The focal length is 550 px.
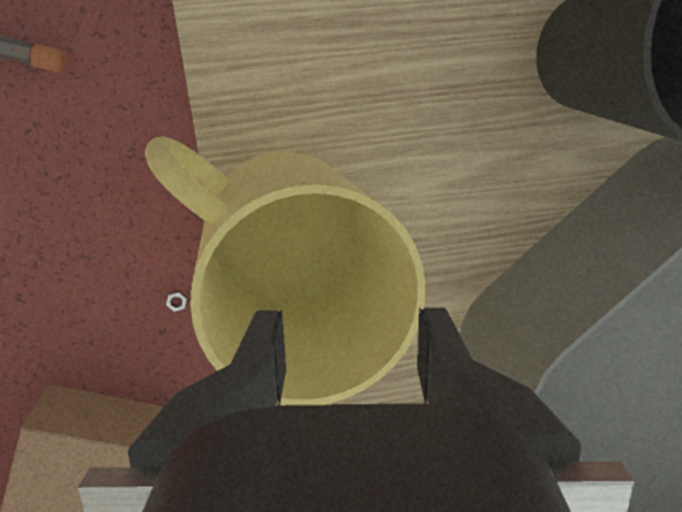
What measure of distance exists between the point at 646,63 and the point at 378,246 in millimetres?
131

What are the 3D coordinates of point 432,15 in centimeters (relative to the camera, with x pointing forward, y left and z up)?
(28.4, -4.7, 12.5)

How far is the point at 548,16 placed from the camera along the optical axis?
0.970 feet

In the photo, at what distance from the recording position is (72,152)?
0.892 ft

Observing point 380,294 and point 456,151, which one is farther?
point 456,151

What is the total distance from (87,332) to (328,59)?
0.196 m

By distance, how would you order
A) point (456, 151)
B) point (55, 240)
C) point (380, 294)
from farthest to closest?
point (456, 151) → point (55, 240) → point (380, 294)

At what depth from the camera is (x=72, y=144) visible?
27.1 cm

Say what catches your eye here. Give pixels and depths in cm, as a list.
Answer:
- mug (297,267): 30.5 cm
- nut (176,306): 30.2 cm
- cup (616,62): 22.5 cm

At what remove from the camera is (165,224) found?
291 mm

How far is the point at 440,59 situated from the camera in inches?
11.47

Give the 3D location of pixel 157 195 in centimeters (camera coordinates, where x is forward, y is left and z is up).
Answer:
(28.6, 9.6, 3.2)

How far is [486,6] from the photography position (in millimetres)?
288

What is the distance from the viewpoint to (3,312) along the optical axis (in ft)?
0.944

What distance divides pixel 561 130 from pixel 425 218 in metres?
0.094

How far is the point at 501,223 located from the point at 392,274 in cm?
11.6

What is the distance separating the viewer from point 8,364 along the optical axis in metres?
0.296

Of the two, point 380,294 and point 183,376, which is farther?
point 183,376
